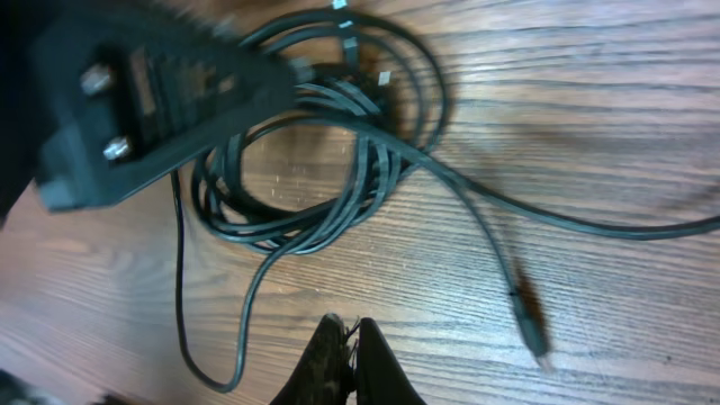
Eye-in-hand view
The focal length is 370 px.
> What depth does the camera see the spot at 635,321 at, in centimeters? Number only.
17.1
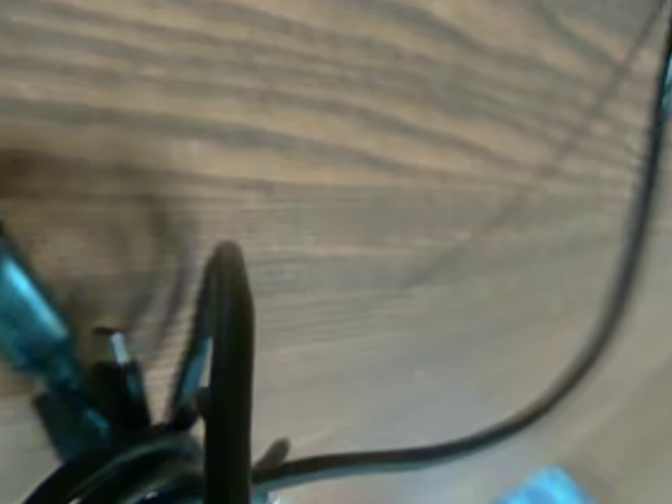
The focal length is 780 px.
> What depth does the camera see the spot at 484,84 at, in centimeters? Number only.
18.8
